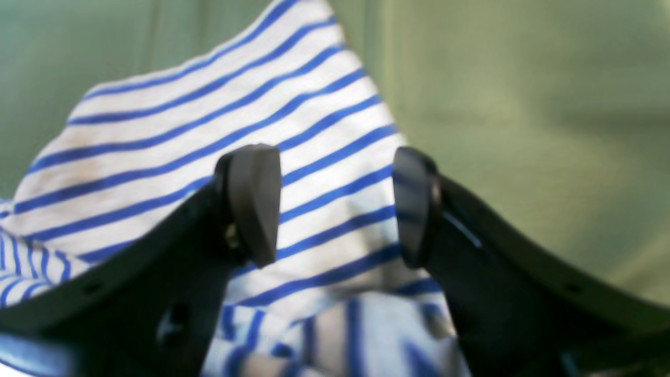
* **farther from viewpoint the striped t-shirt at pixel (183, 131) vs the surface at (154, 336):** the striped t-shirt at pixel (183, 131)
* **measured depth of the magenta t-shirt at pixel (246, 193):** no magenta t-shirt in view
